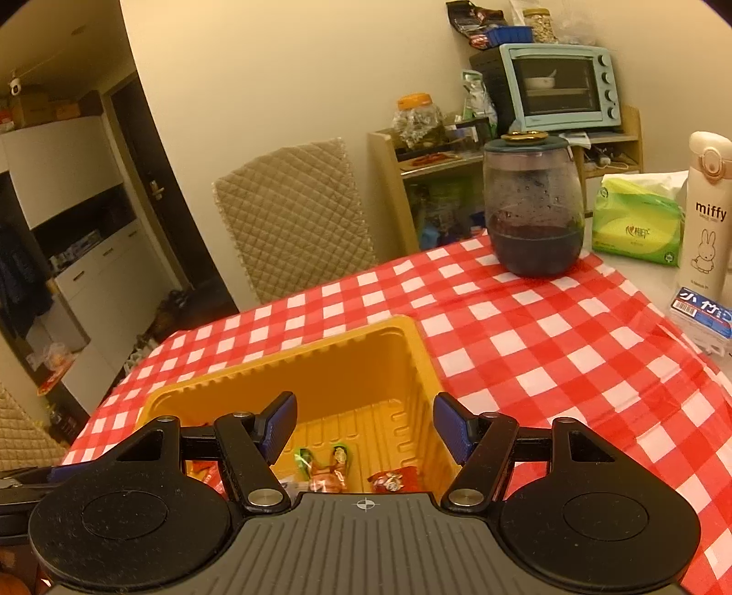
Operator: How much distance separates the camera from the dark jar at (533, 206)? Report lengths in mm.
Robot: 330 mm
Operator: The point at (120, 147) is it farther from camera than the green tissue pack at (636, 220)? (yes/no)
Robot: yes
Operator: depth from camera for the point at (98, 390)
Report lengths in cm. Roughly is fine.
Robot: 168 cm
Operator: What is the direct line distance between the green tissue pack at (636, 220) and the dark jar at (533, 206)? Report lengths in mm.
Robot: 172 mm
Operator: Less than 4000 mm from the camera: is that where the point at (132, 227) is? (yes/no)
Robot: yes
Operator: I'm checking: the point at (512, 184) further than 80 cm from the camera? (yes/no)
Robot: no
